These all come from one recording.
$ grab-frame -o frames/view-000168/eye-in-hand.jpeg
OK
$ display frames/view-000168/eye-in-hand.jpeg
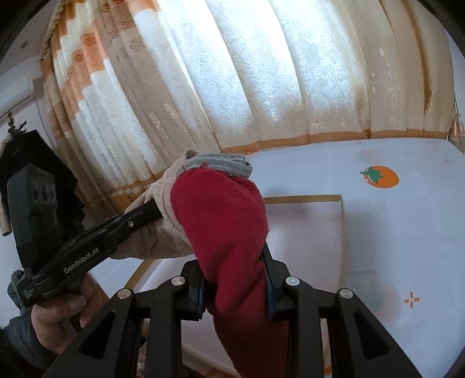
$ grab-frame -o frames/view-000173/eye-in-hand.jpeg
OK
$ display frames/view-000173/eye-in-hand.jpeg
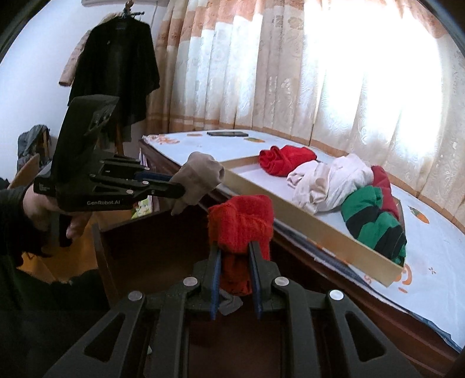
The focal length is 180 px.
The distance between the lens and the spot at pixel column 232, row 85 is 0.93 m.
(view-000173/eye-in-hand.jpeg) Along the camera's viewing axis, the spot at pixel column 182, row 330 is 0.05 m out.
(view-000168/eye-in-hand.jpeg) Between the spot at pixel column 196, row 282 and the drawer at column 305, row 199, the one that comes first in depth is the spot at pixel column 196, row 282.
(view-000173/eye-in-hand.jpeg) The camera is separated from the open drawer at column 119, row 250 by 0.30 m.
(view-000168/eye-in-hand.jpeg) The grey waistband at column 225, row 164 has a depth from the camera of 0.11 m.
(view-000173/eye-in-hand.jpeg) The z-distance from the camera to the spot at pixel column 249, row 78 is 0.85 m.
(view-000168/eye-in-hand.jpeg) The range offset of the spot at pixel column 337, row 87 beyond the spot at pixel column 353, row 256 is 0.17 m.
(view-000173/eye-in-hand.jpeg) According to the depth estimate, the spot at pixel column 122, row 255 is 0.30 m from the camera.
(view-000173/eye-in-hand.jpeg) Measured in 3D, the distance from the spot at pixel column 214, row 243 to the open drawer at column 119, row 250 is 0.30 m.
